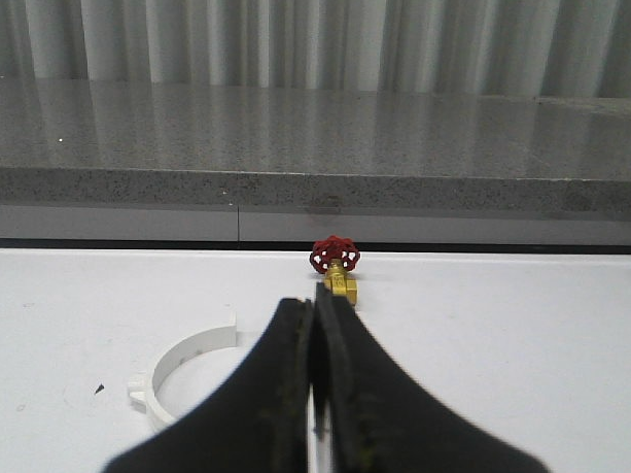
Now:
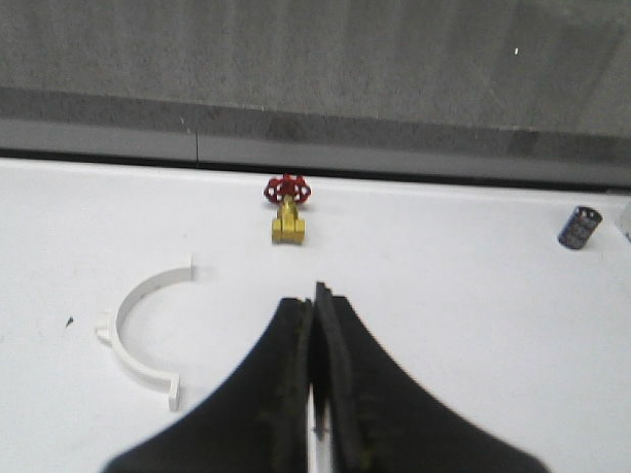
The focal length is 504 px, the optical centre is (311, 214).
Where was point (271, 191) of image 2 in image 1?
[317, 258]
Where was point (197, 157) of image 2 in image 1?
[238, 237]
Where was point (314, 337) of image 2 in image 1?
on the gripper
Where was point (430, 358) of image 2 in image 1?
[529, 414]
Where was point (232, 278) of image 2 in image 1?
hidden
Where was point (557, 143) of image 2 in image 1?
[616, 196]
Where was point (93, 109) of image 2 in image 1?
[137, 189]
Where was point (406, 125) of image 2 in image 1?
[452, 184]
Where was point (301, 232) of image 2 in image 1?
[353, 292]
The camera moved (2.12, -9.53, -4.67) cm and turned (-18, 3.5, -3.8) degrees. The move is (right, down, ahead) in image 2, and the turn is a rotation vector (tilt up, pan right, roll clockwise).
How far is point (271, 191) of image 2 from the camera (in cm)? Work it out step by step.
Match in image 1: (317, 258)
Lens distortion: small
With the camera's turn undone = (317, 258) rotated by (18, -3.5, 3.8) degrees = (288, 97)
Parallax in y = 97 − 191 = -94 px
Pixels from centre = 97 − 214 = -117 px
Depth = (focal length × move down − pixels from centre × move ahead) / parallax = (504 × (-9.53) − (-117) × (-4.67)) / (-94) = (-4803.12 − 546.39) / (-94) = -5349.51 / (-94) = 56.9 cm
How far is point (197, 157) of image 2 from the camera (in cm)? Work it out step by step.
Match in image 1: (238, 237)
Lens distortion: small
With the camera's turn undone = (238, 237) rotated by (18, -3.5, 3.8) degrees = (207, 68)
Parallax in y = 68 − 157 = -89 px
Pixels from centre = 68 − 214 = -146 px
Depth = (focal length × move down − pixels from centre × move ahead) / parallax = (504 × (-9.53) − (-146) × (-4.67)) / (-89) = (-4803.12 − 681.82) / (-89) = -5484.94 / (-89) = 61.6 cm
